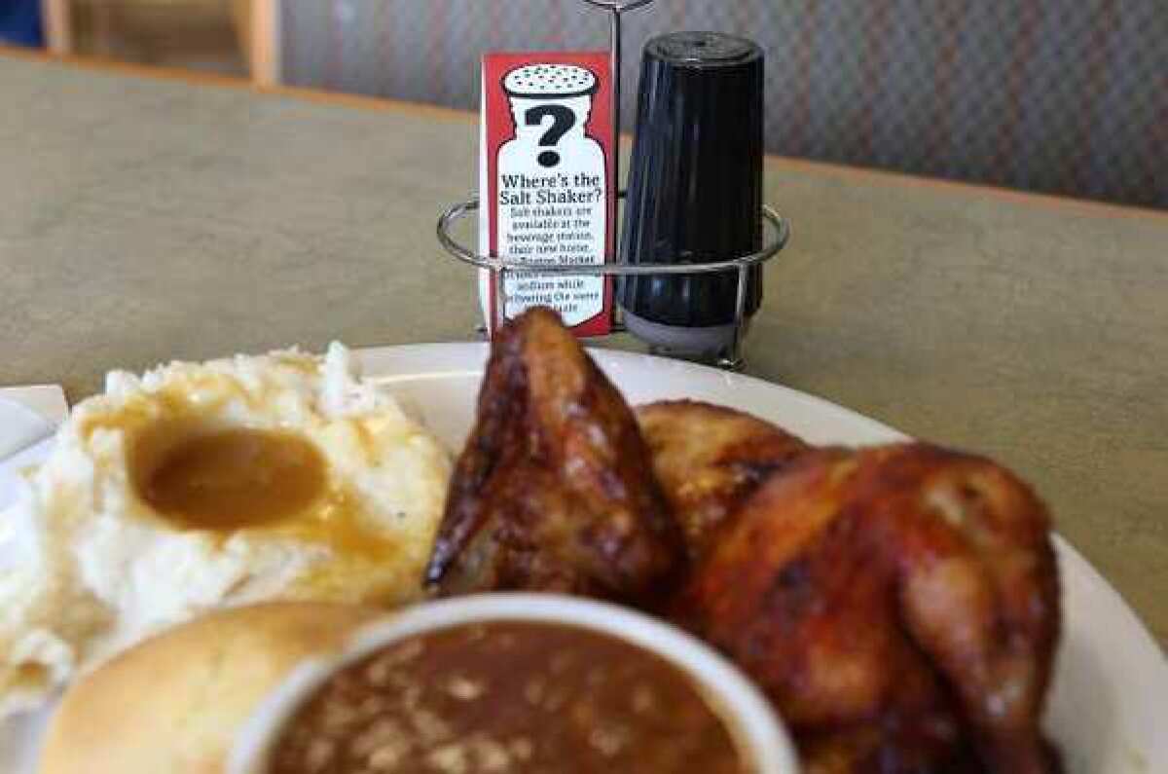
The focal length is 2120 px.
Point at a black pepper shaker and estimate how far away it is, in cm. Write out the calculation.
Location: (694, 190)
Opposite edges: (679, 353), (708, 33)
Size in pixels = √((708 - 679)² + (353 - 33)²) = 321 px
Real size ≈ 9.9 cm
Depth = focal length × real size / size in pixels = 2120 × 9.9 / 321 = 65.4 cm
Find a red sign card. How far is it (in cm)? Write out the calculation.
Location: (547, 182)
Opposite edges: (542, 54), (577, 335)
Size in pixels = √((577 - 542)² + (335 - 54)²) = 283 px
Real size ≈ 8.7 cm
Depth = focal length × real size / size in pixels = 2120 × 8.7 / 283 = 65.2 cm
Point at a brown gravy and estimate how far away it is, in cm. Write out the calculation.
Location: (235, 478)
Opposite edges: (139, 488), (323, 469)
Size in pixels = √((323 - 139)² + (488 - 469)²) = 185 px
Real size ≈ 5.1 cm
Depth = focal length × real size / size in pixels = 2120 × 5.1 / 185 = 58.4 cm
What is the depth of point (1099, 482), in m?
0.65
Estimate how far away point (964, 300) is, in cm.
76.3
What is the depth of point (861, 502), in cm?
48.2
